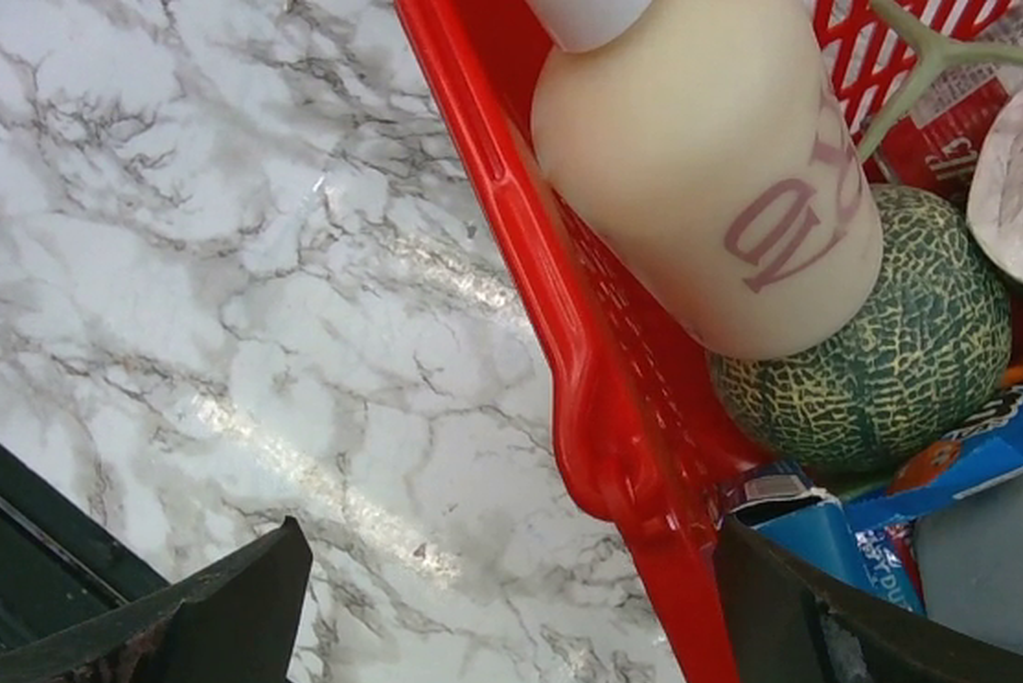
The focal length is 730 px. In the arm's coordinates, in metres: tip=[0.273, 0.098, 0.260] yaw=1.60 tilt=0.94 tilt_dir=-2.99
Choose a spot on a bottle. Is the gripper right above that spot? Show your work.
Bottle: pixel (690, 133)
Going straight down, the gripper lands at: (602, 510)
Gap right in the picture ~ 0.039 m
Gap up in the picture ~ 0.094 m
Picture right, in the arm's axes = (cos(yaw), sin(yaw)) = (cos(1.60), sin(1.60)) = (-0.029, 1.000)
Picture up, in the arm's axes = (-sin(yaw), cos(yaw)) = (-1.000, -0.029)
Move = gap right * picture right + gap up * picture up = 0.039 * (-0.029, 1.000) + 0.094 * (-1.000, -0.029) = (-0.095, 0.036) m
New position = tip + move = (0.273, 0.098) + (-0.095, 0.036) = (0.178, 0.134) m
Distance to move = sqrt((-0.095)**2 + 0.036**2) = 0.102 m
Lined up (within 0.02 m)? 0.102 >= 0.02, so no
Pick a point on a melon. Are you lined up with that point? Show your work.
Melon: pixel (862, 400)
Going straight down, the gripper lands at: (602, 510)
Gap right in the picture ~ 0.104 m
Gap up in the picture ~ 0.043 m
Picture right, in the arm's axes = (cos(yaw), sin(yaw)) = (cos(1.60), sin(1.60)) = (-0.029, 1.000)
Picture up, in the arm's axes = (-sin(yaw), cos(yaw)) = (-1.000, -0.029)
Move = gap right * picture right + gap up * picture up = 0.104 * (-0.029, 1.000) + 0.043 * (-1.000, -0.029) = (-0.046, 0.103) m
New position = tip + move = (0.273, 0.098) + (-0.046, 0.103) = (0.227, 0.201) m
Distance to move = sqrt((-0.046)**2 + 0.103**2) = 0.113 m
Lined up (within 0.02 m)? 0.113 >= 0.02, so no
